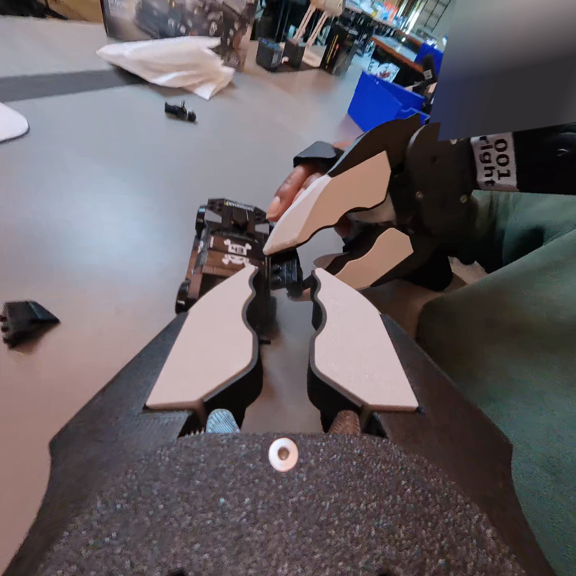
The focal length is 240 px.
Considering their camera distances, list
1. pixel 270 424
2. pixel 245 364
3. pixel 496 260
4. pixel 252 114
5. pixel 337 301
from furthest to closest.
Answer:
pixel 252 114
pixel 496 260
pixel 270 424
pixel 337 301
pixel 245 364

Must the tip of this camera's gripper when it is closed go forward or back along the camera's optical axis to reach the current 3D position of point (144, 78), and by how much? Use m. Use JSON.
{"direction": "forward", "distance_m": 0.235}

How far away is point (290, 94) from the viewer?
0.61 metres

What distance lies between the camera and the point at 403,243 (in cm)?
16.5

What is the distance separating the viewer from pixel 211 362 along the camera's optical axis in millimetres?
73

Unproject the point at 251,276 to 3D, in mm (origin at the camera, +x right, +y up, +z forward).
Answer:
(-17, 5, 114)

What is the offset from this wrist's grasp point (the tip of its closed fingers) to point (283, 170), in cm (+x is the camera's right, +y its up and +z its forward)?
(-0.7, 18.0, 24.4)

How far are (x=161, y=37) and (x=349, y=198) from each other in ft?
1.95

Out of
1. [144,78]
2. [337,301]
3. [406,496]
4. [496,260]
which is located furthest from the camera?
[144,78]

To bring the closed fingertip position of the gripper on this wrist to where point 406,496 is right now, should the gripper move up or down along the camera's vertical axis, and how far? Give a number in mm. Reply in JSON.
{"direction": "down", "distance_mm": 47}

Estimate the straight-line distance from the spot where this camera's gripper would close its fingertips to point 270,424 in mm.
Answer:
116

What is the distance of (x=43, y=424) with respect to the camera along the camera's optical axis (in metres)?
0.14

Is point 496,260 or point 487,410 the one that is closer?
point 487,410

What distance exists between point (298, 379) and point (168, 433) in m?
0.16

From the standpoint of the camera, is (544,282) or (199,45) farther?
(199,45)

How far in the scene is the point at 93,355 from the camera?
0.534 feet

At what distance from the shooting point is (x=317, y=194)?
13.5cm

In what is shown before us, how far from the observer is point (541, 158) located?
122 mm

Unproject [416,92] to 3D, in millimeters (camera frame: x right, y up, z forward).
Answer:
(536, 815, 1006)

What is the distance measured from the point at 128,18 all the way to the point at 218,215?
483mm

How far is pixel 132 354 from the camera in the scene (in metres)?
0.17

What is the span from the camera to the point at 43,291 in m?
0.17

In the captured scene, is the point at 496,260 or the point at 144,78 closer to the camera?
the point at 496,260

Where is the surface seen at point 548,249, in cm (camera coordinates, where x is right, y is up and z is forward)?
(23.6, 3.5, 21.9)

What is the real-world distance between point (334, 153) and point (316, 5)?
1122mm

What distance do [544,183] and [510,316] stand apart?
0.13 m

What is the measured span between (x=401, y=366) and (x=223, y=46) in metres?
0.71
